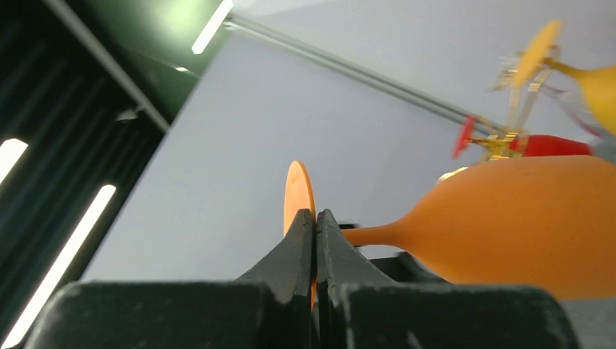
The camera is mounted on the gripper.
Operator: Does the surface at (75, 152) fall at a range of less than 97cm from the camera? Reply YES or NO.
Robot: NO
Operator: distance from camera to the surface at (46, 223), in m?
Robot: Roughly 2.227m.
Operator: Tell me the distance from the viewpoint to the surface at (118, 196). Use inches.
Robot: 110.6in.
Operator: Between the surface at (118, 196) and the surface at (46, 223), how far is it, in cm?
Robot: Just about 61.0cm.
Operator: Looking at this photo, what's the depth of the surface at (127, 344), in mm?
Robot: Somewhere near 32mm.
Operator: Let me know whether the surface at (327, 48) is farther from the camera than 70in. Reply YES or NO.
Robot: NO
